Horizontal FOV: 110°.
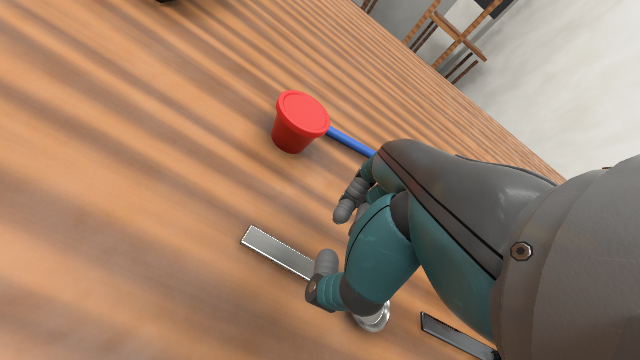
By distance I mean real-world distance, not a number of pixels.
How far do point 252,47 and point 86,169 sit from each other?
0.997 ft

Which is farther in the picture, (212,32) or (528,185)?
(212,32)

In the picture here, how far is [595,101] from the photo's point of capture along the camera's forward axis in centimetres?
178.2

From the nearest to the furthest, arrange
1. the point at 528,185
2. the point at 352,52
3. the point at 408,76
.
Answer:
1. the point at 528,185
2. the point at 352,52
3. the point at 408,76

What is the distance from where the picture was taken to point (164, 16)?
31.5 cm

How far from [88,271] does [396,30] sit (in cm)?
475.3

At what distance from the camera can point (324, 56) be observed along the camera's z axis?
506 millimetres

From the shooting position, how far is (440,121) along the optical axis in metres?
0.67

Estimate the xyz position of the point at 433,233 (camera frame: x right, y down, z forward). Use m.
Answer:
(0.032, 0.015, 0.065)

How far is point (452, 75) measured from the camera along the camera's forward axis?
4.05 metres

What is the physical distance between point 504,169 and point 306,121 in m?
0.22

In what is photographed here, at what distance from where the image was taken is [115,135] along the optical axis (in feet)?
0.66

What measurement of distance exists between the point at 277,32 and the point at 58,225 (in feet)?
1.48

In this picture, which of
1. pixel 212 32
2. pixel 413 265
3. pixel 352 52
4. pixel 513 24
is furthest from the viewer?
pixel 513 24

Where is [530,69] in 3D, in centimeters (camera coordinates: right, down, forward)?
(233.9, -122.8, 253.7)

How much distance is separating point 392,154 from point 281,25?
496 millimetres

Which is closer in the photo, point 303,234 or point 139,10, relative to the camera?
point 303,234

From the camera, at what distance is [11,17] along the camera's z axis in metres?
0.21

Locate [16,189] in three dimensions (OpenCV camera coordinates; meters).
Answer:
(-0.203, 0.006, 0.153)

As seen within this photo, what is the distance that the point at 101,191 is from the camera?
0.18 m

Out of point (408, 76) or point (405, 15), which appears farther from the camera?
point (405, 15)

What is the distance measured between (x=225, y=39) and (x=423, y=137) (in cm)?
45.2

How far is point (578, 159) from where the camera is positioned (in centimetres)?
167.3
